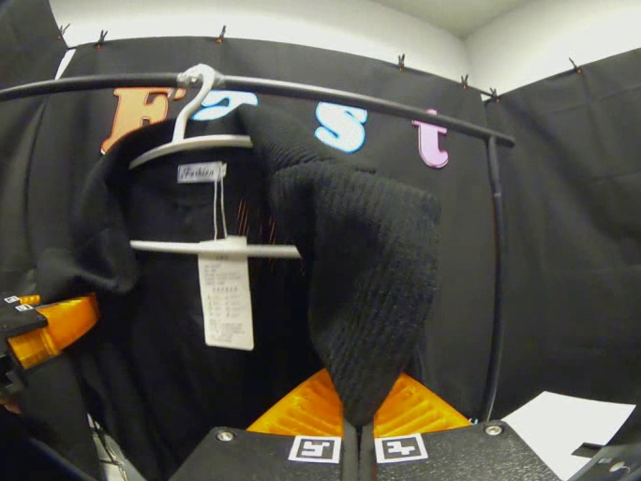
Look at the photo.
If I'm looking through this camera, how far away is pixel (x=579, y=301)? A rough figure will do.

about 0.92 m

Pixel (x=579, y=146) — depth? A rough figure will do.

about 1.00 m

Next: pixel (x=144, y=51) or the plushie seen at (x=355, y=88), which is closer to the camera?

plushie not visible

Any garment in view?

yes

